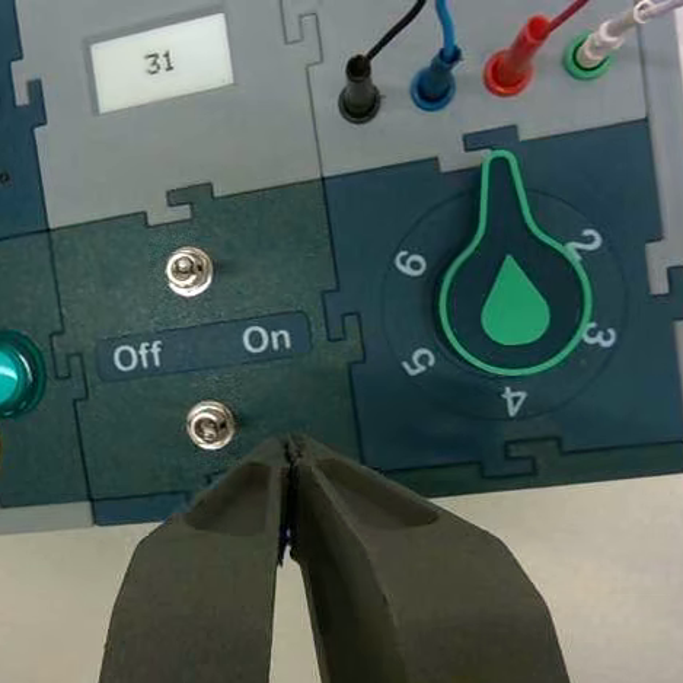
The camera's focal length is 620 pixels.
Which is the closer of the two, the bottom switch seen at (210,428) or the green knob seen at (513,283)? Tell me briefly.
Answer: I'd say the green knob.
Grasp planning: width of the bottom switch seen at (210,428)? Tell me briefly.
Answer: 0.017 meters
